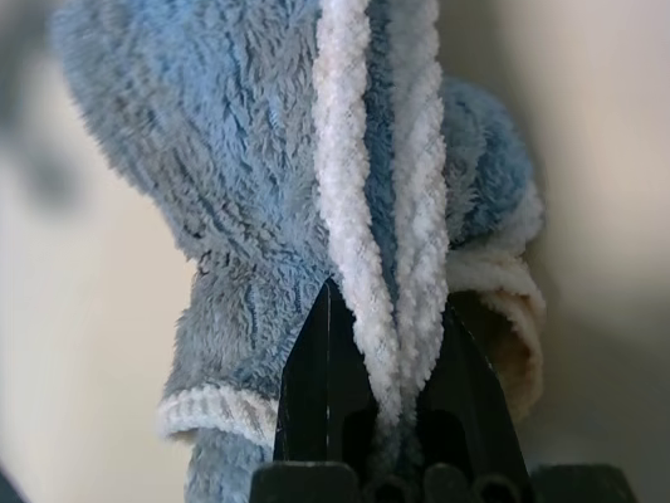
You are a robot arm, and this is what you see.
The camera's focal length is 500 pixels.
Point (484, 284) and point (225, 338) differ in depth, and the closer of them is point (484, 284).
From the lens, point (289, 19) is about 118 mm away.
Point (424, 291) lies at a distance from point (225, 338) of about 65 mm.
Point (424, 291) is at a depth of 85 mm.
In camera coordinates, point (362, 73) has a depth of 92 mm.
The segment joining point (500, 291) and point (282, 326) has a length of 52 mm.
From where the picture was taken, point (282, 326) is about 122 mm away.
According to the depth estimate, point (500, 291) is 102 mm from the camera.
